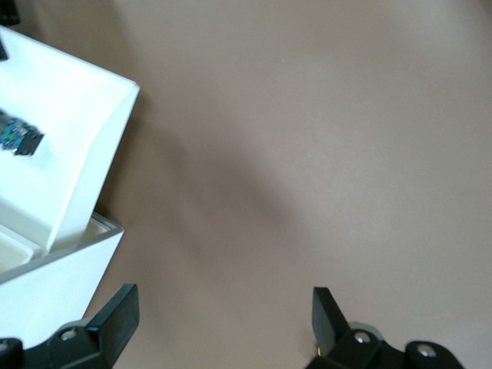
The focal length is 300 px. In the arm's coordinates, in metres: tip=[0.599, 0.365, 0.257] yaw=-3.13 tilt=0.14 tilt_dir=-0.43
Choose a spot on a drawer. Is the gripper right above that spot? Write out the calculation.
Drawer: at (70, 161)
Where the gripper would land: (262, 218)
Offset right in the image ≈ -0.238 m
Offset up in the image ≈ 0.081 m
Image right, in the arm's axes = (cos(yaw), sin(yaw)) = (cos(-3.13), sin(-3.13)) = (-1.000, -0.012)
Image up, in the arm's axes = (-sin(yaw), cos(yaw)) = (0.012, -1.000)
Move = offset right × image right + offset up × image up = -0.238 × (-1.000, -0.012) + 0.081 × (0.012, -1.000) = (0.239, -0.078) m
New position = tip + move = (0.599, 0.365) + (0.239, -0.078) = (0.838, 0.287) m
Distance to move = √(0.239² + (-0.078)²) = 0.251 m
Lined up (within 0.02 m)? 0.251 ≥ 0.02, so no
